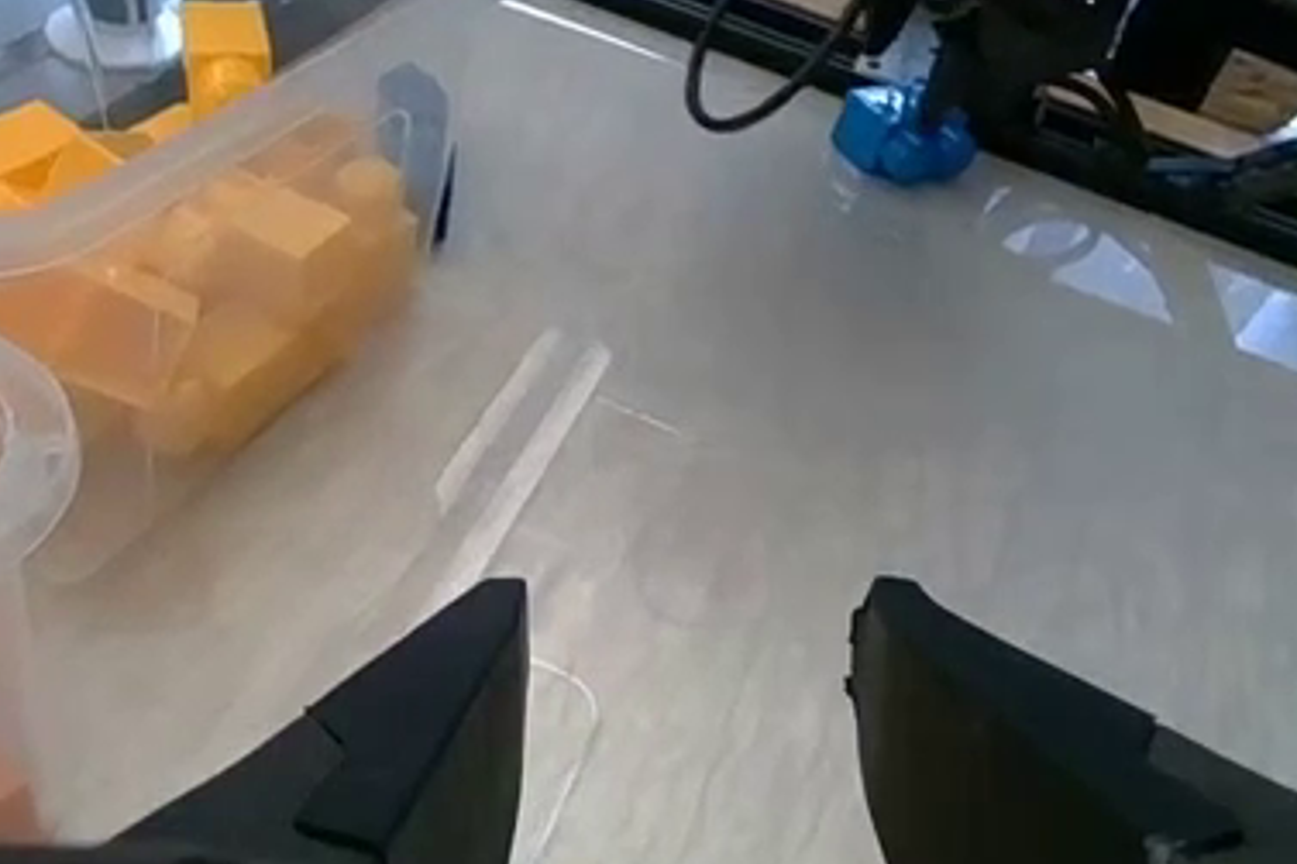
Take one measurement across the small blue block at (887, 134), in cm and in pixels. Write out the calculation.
Physical span ≈ 7.5 cm
Endpoints: (834, 134), (971, 134)
Apparent span = 971 − 834 = 137 px
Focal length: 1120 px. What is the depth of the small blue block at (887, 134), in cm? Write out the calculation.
Depth = focal length × physical span ÷ apparent span = 1120 × 7.5 ÷ 137 = 61.3 cm
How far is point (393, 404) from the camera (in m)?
0.44
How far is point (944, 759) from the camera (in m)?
0.08
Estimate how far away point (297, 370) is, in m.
0.42
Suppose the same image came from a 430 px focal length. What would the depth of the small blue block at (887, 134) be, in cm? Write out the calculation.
Depth = focal length × physical span ÷ apparent span = 430 × 7.5 ÷ 137 = 23.5 cm
